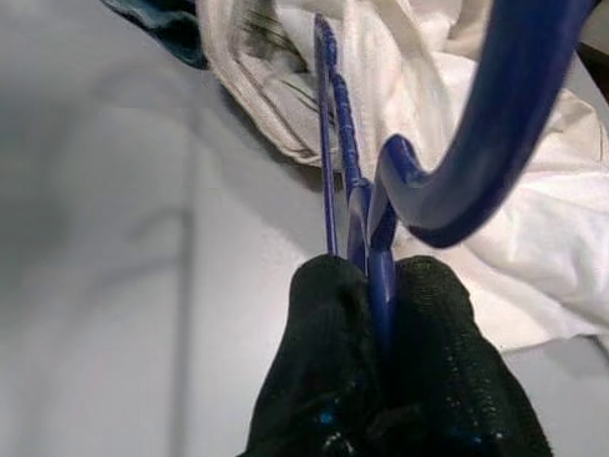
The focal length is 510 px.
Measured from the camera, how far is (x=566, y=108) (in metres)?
0.46

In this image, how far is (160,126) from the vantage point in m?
0.31

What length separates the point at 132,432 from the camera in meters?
0.21

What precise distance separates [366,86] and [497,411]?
261 mm

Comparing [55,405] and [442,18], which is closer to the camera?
[55,405]

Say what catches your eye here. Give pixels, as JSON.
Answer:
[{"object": "blue hanger", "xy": [353, 186]}]

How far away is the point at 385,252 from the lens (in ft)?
0.28

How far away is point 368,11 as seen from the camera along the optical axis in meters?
0.32

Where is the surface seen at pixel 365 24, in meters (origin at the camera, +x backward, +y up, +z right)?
(-0.309, 0.124, 0.037)

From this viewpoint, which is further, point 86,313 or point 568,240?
point 568,240

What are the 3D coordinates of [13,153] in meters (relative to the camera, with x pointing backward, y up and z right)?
(-0.262, 0.037, -0.144)

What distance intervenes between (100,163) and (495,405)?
26.3cm

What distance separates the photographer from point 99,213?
10.25 inches

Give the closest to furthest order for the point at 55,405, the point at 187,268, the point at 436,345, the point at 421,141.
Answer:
the point at 436,345 < the point at 55,405 < the point at 187,268 < the point at 421,141

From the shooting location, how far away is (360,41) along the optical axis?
0.990 feet

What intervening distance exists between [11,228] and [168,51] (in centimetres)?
17.5

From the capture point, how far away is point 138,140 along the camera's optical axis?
29.9 cm

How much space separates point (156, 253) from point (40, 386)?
0.08 metres
